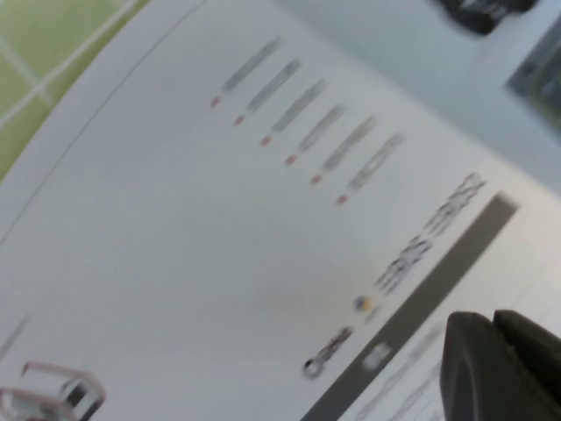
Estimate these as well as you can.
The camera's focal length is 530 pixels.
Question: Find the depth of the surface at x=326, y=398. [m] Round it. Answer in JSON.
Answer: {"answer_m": 0.18}

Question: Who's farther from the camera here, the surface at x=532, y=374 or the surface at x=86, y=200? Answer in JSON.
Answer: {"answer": "surface at x=86, y=200"}

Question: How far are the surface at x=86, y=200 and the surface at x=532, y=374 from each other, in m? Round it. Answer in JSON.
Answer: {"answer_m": 0.17}

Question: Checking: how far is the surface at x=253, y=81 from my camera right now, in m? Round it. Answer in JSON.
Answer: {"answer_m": 0.21}

